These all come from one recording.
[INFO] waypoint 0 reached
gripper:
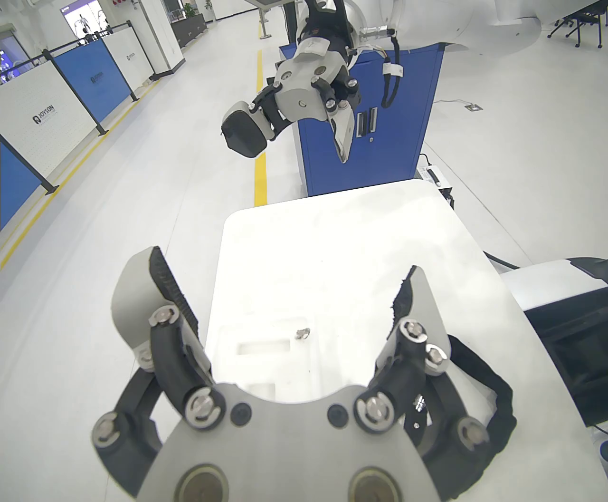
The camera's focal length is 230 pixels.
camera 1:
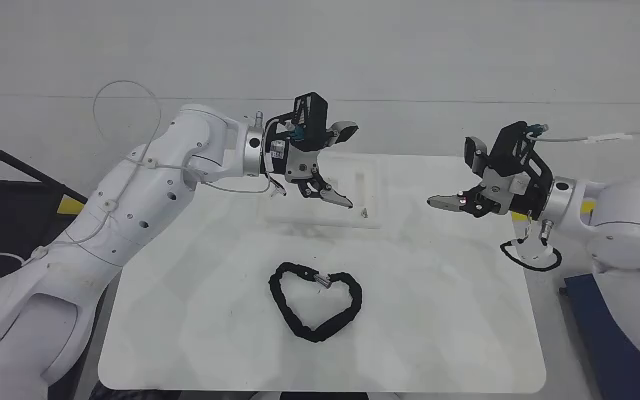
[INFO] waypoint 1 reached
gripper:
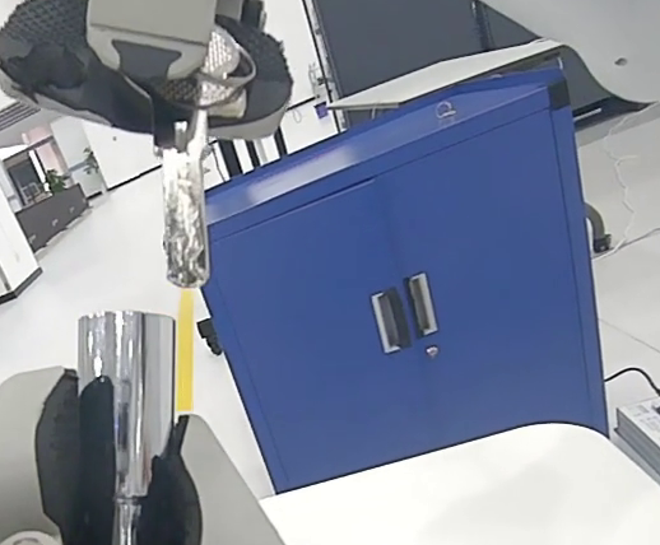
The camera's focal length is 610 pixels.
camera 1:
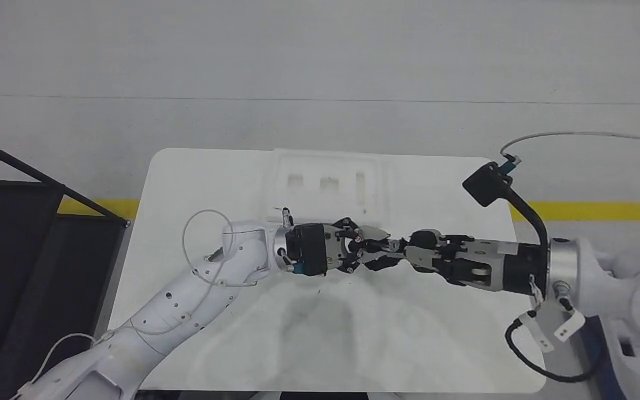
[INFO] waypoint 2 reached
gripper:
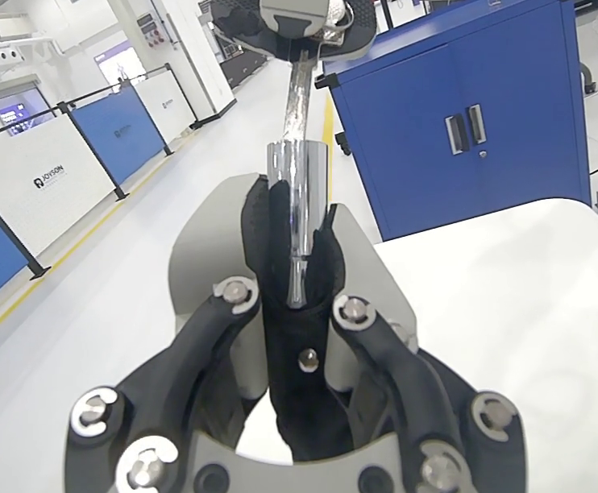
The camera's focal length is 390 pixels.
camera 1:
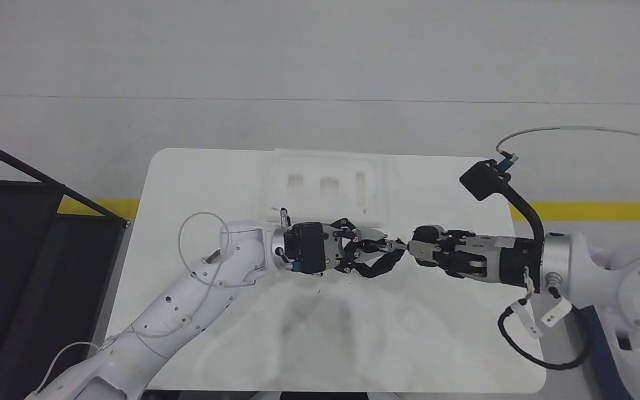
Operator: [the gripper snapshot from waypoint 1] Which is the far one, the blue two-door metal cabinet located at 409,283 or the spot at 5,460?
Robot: The blue two-door metal cabinet located at 409,283.
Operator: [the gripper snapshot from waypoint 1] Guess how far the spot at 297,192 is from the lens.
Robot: 3.5 ft.
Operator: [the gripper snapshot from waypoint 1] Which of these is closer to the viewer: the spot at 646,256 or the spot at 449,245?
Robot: The spot at 449,245.
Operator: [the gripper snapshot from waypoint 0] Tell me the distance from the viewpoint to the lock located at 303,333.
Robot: 1.3 ft.
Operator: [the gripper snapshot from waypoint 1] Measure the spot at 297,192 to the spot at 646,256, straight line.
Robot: 5.7 ft.
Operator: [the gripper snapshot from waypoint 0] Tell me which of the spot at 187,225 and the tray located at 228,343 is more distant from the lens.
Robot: The spot at 187,225.
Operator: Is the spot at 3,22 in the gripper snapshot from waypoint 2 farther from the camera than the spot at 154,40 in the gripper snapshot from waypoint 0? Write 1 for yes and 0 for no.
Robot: 1
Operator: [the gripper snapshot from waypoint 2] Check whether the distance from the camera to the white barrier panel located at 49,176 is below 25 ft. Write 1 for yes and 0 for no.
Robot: 1
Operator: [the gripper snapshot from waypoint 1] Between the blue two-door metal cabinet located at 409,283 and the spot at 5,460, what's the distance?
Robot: 3.5 ft.
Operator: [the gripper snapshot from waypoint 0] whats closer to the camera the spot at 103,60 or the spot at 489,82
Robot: The spot at 489,82.
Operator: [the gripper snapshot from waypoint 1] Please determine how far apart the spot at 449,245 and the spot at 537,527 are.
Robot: 2.3 ft.
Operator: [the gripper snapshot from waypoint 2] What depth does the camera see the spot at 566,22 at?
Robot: 2.8 ft.
